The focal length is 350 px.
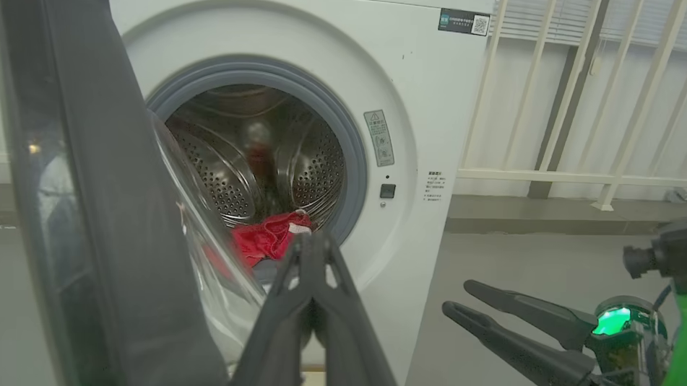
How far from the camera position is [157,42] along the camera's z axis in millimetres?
403

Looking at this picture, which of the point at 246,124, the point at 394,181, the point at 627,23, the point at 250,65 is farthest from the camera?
the point at 627,23

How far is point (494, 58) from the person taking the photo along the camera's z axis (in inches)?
57.96

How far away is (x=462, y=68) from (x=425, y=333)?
2.326ft

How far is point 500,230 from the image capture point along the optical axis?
5.182 ft

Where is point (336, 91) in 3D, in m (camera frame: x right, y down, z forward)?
(-0.009, -0.133, 0.468)

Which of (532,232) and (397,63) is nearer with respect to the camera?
(397,63)

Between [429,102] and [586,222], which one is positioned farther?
[586,222]

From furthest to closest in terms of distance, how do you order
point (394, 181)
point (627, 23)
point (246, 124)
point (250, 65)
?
1. point (627, 23)
2. point (246, 124)
3. point (394, 181)
4. point (250, 65)

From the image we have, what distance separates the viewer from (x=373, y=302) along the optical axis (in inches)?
22.93

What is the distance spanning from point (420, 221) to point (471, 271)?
0.822m

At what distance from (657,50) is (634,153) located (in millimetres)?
436

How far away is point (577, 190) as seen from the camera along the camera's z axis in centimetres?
177.0

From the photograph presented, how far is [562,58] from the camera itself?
1574 millimetres

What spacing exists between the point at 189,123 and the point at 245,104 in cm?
14.2

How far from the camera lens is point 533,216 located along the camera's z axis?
161.6cm

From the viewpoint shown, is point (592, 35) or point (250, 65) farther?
point (592, 35)

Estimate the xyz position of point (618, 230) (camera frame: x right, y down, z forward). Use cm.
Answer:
(120.5, 16.7, 160.2)

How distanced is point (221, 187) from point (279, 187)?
0.145 meters

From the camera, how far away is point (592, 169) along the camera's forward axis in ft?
5.460

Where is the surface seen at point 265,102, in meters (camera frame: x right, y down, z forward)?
(-0.172, -0.201, 0.776)

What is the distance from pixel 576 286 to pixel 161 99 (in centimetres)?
137.1

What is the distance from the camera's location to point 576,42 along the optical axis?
4.884 feet
